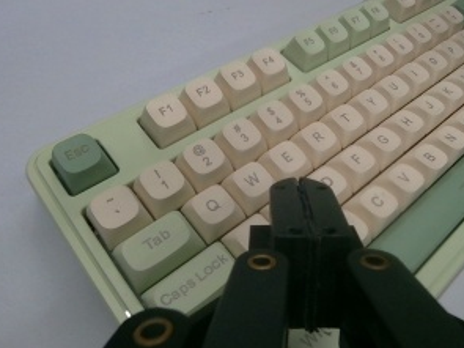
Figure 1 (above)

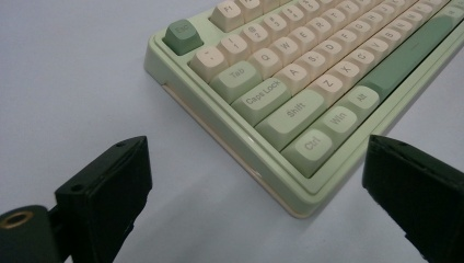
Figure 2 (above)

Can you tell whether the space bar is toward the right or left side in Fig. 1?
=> Right
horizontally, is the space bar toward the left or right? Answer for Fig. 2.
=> Right
